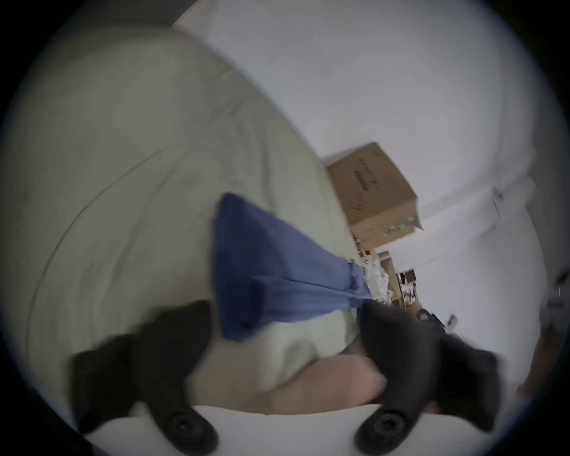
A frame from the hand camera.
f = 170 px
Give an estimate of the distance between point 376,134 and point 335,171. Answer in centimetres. 46.6 centimetres
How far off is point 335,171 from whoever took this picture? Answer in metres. 1.271 metres
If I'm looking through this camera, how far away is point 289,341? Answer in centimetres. 18.5 centimetres
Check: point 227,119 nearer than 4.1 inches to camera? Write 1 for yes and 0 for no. 0
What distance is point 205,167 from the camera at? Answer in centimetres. 17.1 centimetres
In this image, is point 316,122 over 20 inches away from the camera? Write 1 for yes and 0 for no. 1
